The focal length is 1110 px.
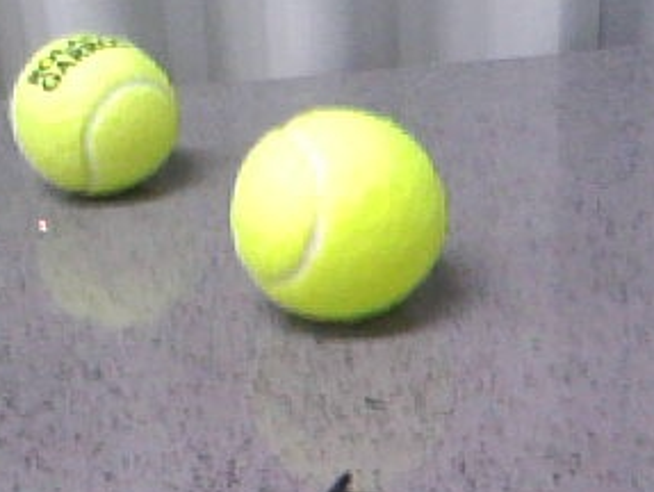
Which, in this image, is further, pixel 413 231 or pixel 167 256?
pixel 167 256

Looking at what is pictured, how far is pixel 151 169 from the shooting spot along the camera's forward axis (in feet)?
1.497

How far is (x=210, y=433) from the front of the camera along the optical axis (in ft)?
0.955

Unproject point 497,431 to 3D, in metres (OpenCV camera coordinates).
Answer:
(0.044, 0.047, 0.283)

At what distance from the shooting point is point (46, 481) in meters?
0.277

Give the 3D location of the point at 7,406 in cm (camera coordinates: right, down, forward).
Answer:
(-9.0, 4.5, 31.5)

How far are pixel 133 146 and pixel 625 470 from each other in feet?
0.816

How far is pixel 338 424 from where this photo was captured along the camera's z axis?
291 mm

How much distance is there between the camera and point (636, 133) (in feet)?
1.615

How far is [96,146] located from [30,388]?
13.7 cm

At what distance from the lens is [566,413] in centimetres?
29.0

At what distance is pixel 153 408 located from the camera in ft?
1.003

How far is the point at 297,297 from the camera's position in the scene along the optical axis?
327mm

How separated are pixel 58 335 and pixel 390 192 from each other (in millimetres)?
117

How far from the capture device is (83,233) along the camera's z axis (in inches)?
16.87

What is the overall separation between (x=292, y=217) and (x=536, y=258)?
101 millimetres

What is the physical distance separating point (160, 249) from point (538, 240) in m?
0.136

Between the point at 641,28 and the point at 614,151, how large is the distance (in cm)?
20.5

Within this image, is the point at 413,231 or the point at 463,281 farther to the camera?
the point at 463,281

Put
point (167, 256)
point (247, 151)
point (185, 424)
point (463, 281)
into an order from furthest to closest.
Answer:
point (247, 151), point (167, 256), point (463, 281), point (185, 424)

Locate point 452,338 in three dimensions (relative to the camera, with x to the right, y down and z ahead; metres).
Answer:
(0.037, 0.027, 0.329)

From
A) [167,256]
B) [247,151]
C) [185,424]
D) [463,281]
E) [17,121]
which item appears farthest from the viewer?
[247,151]
